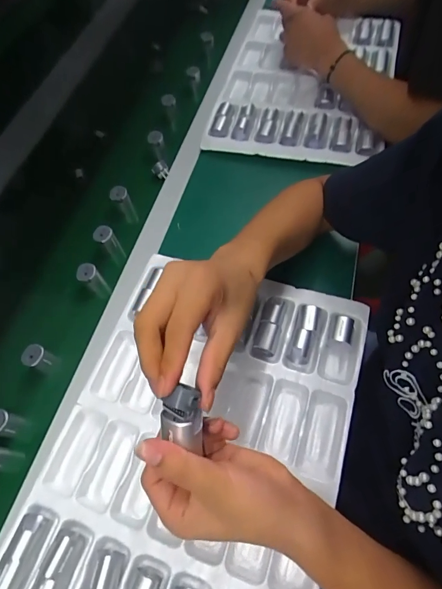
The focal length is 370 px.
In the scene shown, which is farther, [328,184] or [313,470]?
[328,184]

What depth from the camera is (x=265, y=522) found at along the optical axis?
0.258m

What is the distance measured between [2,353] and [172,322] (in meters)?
0.487

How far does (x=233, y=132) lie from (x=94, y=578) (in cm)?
65.5

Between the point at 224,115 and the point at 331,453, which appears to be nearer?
the point at 331,453

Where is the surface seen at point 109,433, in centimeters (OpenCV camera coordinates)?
(-13.5, 16.8, 44.8)

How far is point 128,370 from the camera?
0.490 metres

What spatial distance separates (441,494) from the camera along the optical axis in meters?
0.278

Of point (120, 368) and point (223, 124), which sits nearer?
point (120, 368)

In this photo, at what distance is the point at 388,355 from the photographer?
1.344ft

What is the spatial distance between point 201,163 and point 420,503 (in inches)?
22.59

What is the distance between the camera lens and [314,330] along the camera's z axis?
463 mm

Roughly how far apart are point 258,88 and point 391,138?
0.952 ft

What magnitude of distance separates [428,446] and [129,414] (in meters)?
0.315

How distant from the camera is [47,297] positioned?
635mm

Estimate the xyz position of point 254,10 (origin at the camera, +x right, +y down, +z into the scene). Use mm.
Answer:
(79, -667, 866)

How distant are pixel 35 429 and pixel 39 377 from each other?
0.071m

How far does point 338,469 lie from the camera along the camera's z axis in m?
0.398

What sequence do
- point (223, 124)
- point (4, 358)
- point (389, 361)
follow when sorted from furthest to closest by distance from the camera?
1. point (223, 124)
2. point (4, 358)
3. point (389, 361)

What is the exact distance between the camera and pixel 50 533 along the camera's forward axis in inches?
15.75

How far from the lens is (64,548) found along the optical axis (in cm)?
37.1

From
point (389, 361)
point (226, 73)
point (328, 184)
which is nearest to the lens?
point (389, 361)

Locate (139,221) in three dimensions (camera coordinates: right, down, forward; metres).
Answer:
(-0.146, -0.132, 0.667)
